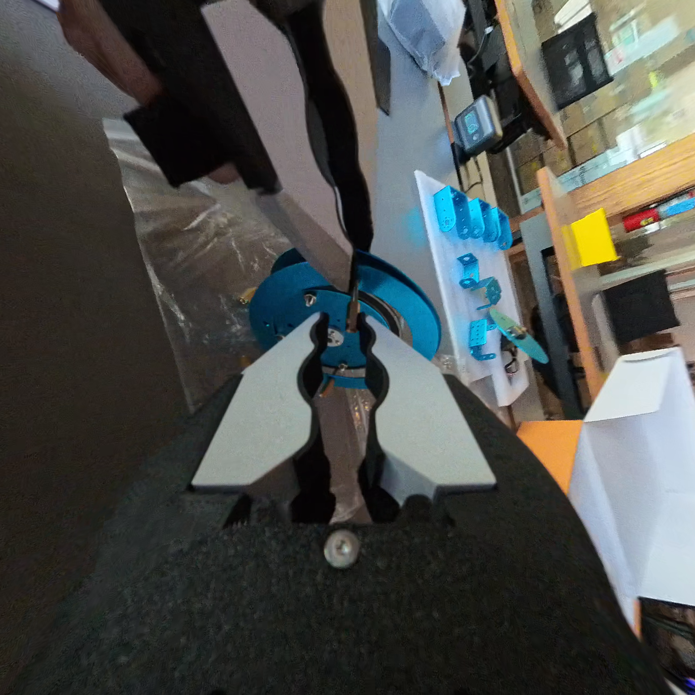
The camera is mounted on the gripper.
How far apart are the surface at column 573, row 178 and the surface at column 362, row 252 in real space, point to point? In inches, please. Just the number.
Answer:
177.9
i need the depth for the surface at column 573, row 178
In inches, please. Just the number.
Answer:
131.4
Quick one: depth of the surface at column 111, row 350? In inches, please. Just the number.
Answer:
6.2
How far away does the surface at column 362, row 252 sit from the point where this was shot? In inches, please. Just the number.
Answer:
5.7
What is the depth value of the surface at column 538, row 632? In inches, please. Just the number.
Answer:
1.6
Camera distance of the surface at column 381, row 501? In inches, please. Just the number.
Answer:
9.7
